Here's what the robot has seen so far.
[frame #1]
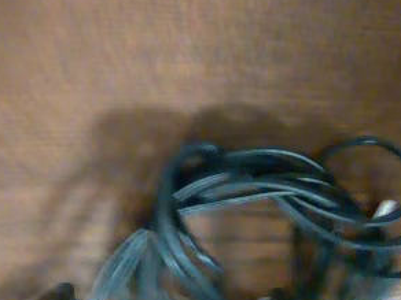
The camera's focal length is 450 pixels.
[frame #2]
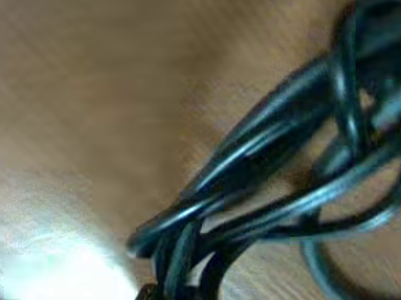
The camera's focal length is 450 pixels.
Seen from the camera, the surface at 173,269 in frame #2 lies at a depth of 89 millimetres.
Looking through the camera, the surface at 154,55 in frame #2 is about 77 millimetres away.
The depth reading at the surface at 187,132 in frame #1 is 175 millimetres.
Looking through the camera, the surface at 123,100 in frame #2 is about 79 millimetres away.
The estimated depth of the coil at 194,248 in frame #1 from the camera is 174 millimetres.
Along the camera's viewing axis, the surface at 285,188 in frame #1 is 174 millimetres out.
